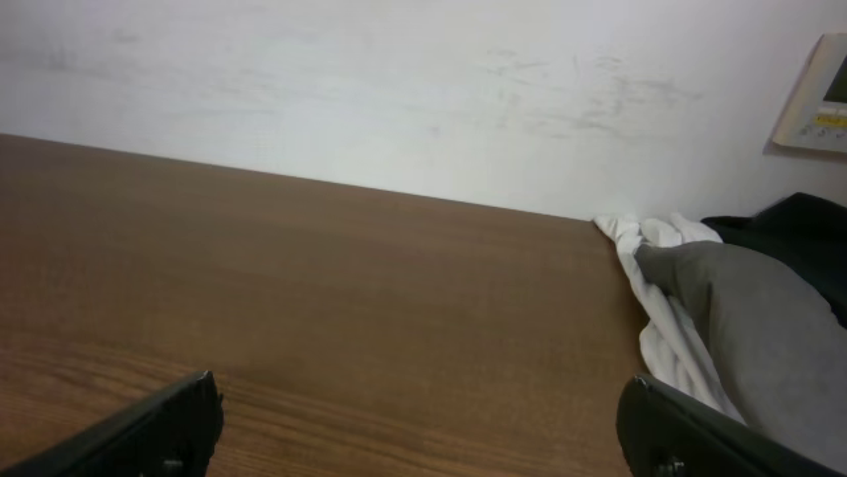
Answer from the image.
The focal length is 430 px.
How far across, left or right, is the grey garment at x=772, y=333 from the jaws?
Answer: right 247 mm
Still short of the grey garment after the jaws advance 80 mm straight ahead?
Answer: yes
